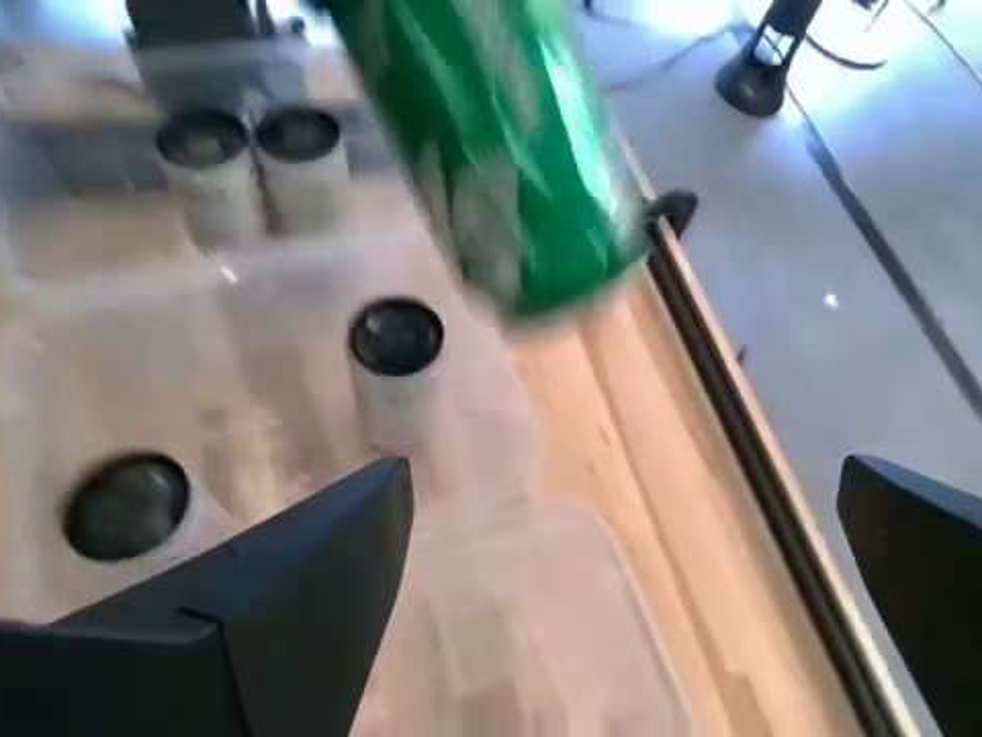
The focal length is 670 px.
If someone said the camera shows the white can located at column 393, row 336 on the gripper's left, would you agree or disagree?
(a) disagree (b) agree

(b)

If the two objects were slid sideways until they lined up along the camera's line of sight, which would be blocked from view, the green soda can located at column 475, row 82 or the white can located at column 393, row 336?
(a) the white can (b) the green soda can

(a)

